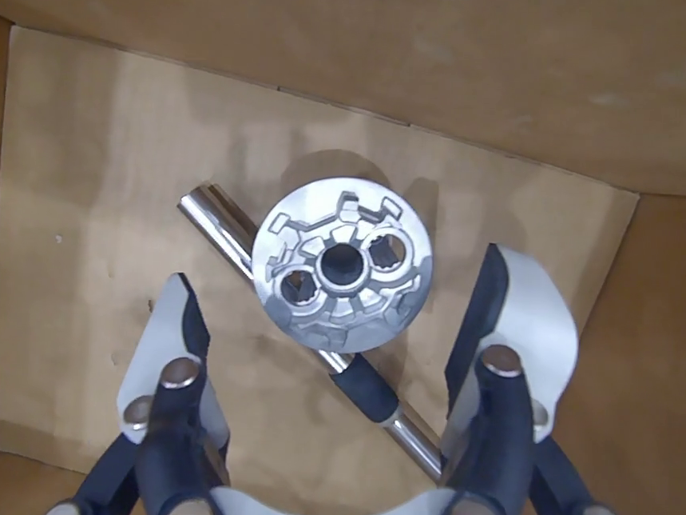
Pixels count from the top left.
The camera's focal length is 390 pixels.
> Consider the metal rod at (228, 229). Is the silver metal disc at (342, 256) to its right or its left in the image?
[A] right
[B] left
[A] right
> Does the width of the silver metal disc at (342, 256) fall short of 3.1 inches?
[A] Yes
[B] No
[A] Yes
